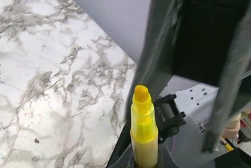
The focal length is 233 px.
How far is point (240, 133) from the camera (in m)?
1.731
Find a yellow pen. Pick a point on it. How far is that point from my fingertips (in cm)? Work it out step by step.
Where the fingertips would meet: at (148, 148), depth: about 14.9 cm
Yellow pen: at (144, 128), depth: about 8.3 cm
Forward = object depth - fingertip depth = 8.3 - 14.9 = -6.6 cm
Right of the fingertips: about 0.1 cm
Down from the fingertips: about -1.6 cm
Straight-line distance = sqrt(forward^2 + right^2 + down^2) = sqrt((-6.6)^2 + 0.1^2 + (-1.6)^2) = 6.8 cm
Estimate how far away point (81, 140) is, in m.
0.474
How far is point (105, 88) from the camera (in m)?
0.606
